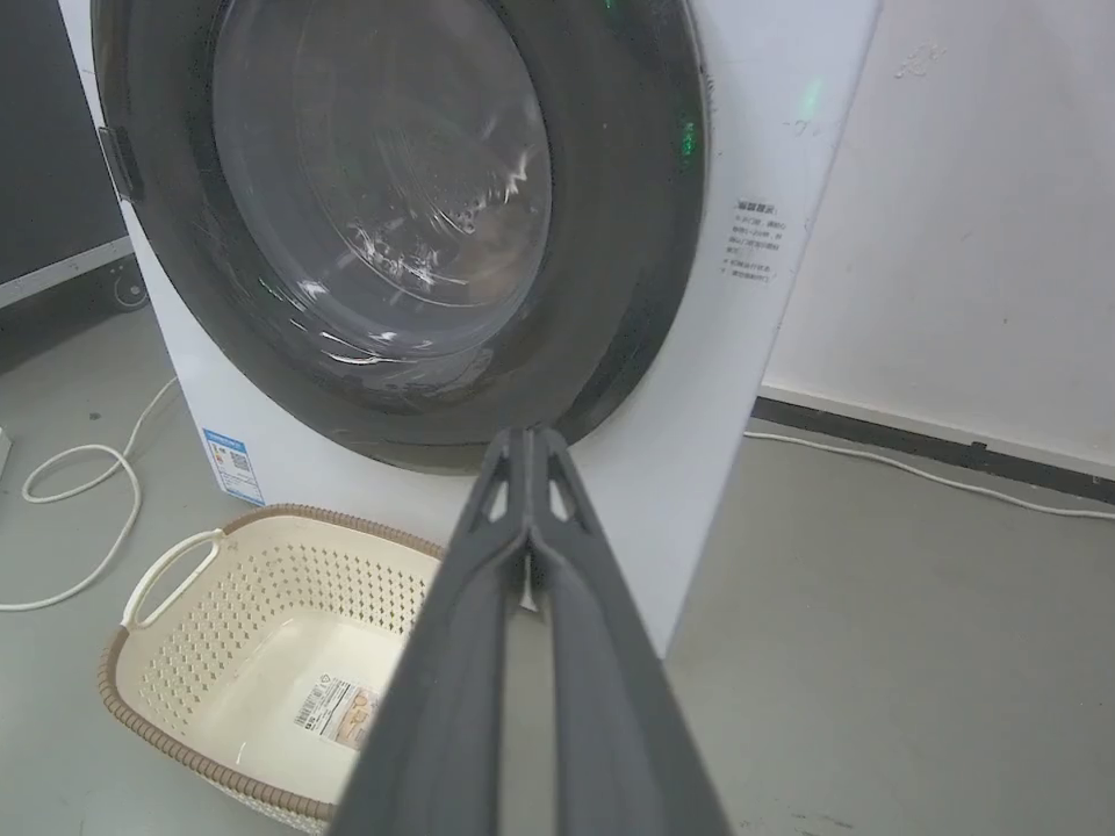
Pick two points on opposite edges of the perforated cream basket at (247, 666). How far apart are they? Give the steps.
Real span ≈ 25.2 cm
Opposite edges: (201, 775), (314, 509)
Span in the image = √((314 − 201)² + (775 − 509)²) = 289 px
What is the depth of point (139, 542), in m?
0.738
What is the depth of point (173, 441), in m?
0.914
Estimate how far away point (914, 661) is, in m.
0.625
